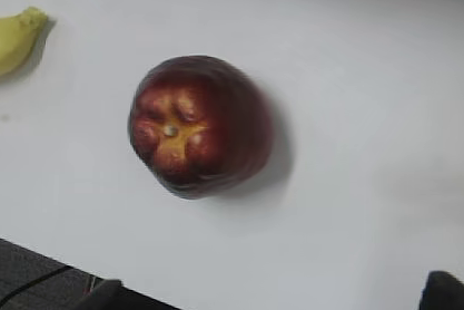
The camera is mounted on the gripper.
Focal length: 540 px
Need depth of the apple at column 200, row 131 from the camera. That's 24.6 centimeters.
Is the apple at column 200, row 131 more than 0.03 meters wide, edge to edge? yes
